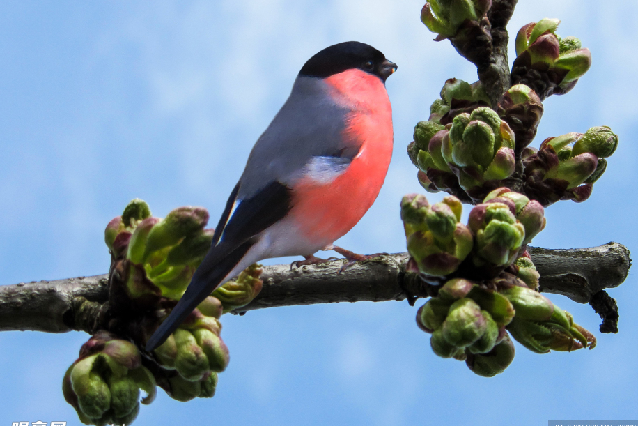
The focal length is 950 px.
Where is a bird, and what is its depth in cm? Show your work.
Position in the image: (304, 172)
Endpoints: (150, 350), (385, 58)
Apparent size = sqrt((385 - 150)^2 + (350 - 58)^2) = 375 px
Actual size: about 15.3 cm
Depth = focal length * actual size / apparent size = 950 * 15.3 / 375 = 38.8 cm
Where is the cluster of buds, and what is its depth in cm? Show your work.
Position in the image: (472, 239)
Endpoints: (407, 239), (543, 226)
Apparent size = sqrt((543 - 407)^2 + (239 - 226)^2) = 137 px
Actual size: about 4.8 cm
Depth = focal length * actual size / apparent size = 950 * 4.8 / 137 = 33.3 cm
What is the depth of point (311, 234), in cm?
38.2
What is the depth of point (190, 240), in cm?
34.9
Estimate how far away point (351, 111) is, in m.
0.42
